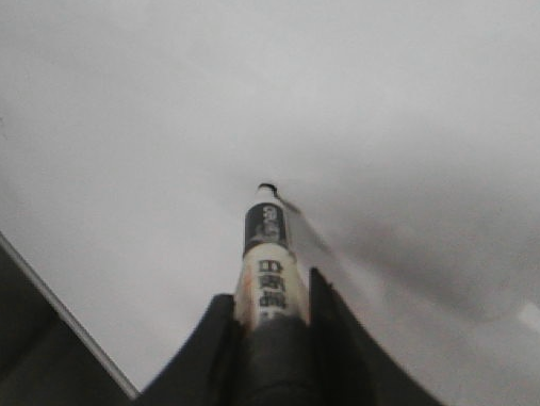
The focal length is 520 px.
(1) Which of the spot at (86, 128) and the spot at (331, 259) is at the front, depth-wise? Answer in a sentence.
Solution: Of the spot at (86, 128) and the spot at (331, 259), nearest the camera position is the spot at (331, 259).
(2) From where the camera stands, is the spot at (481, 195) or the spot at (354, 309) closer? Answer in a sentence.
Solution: Looking at the spot at (481, 195) and the spot at (354, 309), the camera sits closer to the spot at (481, 195).
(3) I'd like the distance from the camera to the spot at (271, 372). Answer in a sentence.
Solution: Looking through the camera, the spot at (271, 372) is about 8.1 centimetres away.
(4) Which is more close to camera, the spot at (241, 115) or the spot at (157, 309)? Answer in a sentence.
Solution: For the spot at (241, 115) versus the spot at (157, 309), closer to the camera is the spot at (241, 115).
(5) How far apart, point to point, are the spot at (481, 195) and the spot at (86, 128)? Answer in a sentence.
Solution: From the spot at (481, 195) to the spot at (86, 128) it is 22.4 centimetres.
